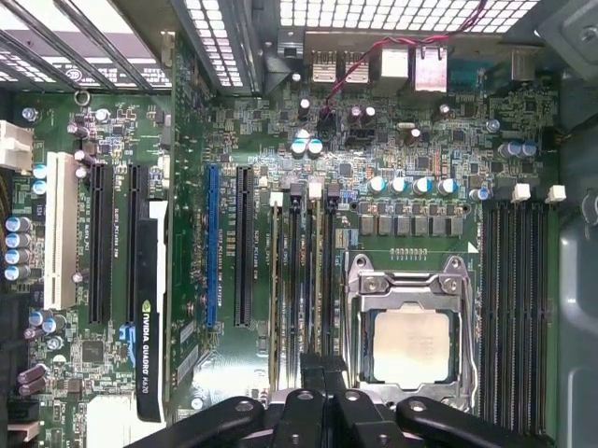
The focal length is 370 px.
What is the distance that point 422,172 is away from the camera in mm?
218

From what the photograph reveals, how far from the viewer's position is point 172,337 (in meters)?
0.145

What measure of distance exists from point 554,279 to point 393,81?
0.492 ft

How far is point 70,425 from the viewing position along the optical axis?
211 millimetres

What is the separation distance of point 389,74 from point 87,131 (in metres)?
0.172

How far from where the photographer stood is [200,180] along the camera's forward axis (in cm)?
18.3

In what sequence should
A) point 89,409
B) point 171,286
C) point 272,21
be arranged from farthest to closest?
point 89,409 > point 272,21 > point 171,286

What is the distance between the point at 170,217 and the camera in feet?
0.471

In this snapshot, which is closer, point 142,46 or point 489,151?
point 142,46

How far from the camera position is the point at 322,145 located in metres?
0.217

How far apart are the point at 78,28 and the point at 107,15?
18 mm

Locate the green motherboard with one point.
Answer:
[234, 140]

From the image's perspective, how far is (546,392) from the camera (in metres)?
0.214

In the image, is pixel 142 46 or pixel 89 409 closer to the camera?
pixel 142 46

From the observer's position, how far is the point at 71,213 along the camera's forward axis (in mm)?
205

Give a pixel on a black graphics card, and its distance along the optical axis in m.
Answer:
[150, 317], 0.144 m

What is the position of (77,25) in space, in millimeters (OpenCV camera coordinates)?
(-87, -81, 145)

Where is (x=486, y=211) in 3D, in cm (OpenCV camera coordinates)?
(11.1, -1.1, 21.6)

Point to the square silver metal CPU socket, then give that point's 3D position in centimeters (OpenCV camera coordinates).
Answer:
(407,336), at (6.2, 6.1, 20.9)
